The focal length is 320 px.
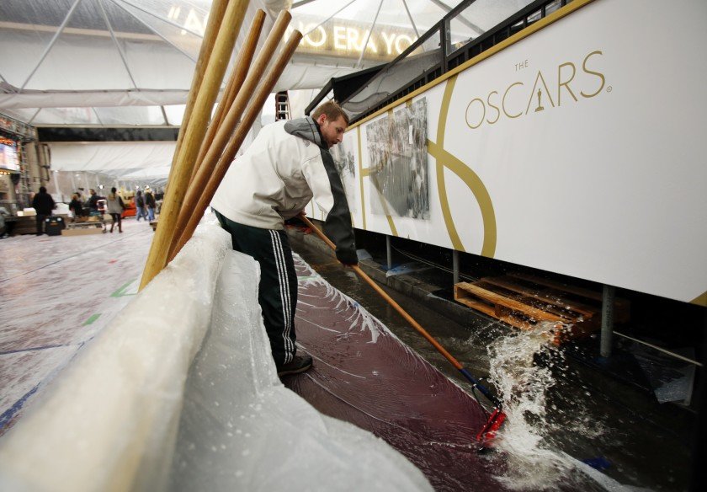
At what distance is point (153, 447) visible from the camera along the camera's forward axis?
16.9 inches

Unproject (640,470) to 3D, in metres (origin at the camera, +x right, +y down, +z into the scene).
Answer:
(1.25, 0.98, 1.41)

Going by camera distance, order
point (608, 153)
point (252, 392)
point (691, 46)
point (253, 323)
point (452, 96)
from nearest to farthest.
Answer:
point (252, 392) → point (253, 323) → point (691, 46) → point (608, 153) → point (452, 96)

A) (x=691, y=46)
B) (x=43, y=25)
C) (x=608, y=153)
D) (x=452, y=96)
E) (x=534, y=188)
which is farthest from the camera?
(x=43, y=25)

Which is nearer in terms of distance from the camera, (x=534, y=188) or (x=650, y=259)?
(x=650, y=259)

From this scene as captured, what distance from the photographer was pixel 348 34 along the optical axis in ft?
27.3

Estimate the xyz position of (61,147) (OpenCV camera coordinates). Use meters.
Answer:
(-14.63, -4.91, 16.17)

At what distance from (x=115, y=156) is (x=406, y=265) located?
63.9ft

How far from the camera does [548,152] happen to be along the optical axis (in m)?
2.25

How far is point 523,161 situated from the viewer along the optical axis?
2438mm

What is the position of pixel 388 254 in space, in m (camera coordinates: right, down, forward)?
(0.52, 0.12, 4.80)

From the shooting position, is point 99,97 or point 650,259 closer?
point 650,259

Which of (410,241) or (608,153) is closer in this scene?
(608,153)

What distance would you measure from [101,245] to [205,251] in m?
8.28

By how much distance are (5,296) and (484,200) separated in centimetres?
499

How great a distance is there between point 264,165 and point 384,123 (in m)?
2.71

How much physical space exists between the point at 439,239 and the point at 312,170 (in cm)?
188

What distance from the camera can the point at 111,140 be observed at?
17.1 meters

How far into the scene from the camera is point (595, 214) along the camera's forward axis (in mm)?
2039

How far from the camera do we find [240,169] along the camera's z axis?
218 cm

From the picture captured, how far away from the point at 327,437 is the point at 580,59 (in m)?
2.50

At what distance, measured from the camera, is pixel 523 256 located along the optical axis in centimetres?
255

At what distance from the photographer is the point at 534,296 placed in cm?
260
